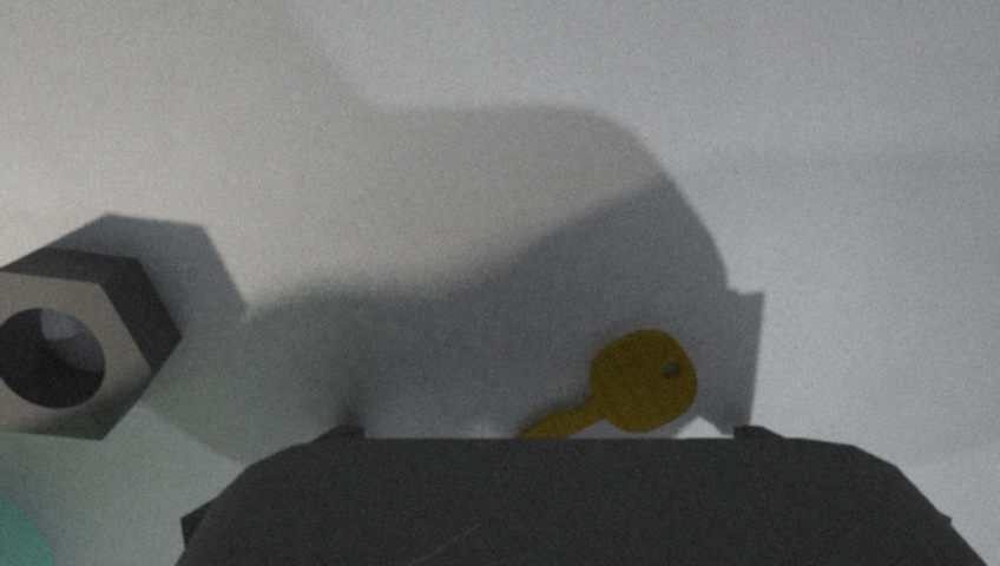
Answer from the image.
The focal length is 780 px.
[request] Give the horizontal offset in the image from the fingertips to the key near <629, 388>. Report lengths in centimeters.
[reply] right: 1.7
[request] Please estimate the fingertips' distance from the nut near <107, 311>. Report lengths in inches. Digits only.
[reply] 3.6
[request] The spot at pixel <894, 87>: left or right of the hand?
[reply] right
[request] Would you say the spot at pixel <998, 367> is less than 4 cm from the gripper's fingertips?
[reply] no
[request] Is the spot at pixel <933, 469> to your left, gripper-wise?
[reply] no
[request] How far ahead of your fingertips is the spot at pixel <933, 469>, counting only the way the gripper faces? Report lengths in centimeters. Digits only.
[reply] 0.5
